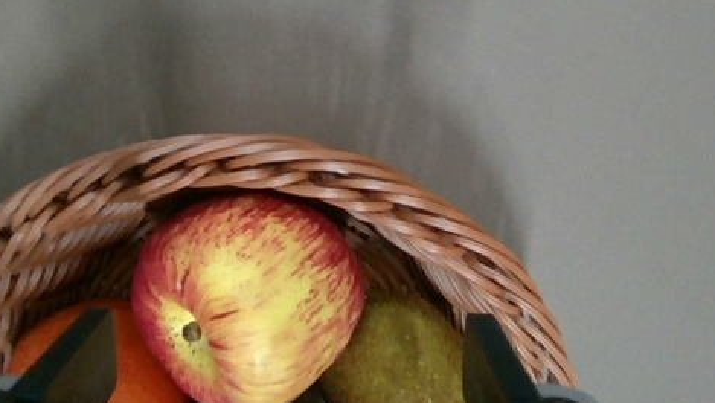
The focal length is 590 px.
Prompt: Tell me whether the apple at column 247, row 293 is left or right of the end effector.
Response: left

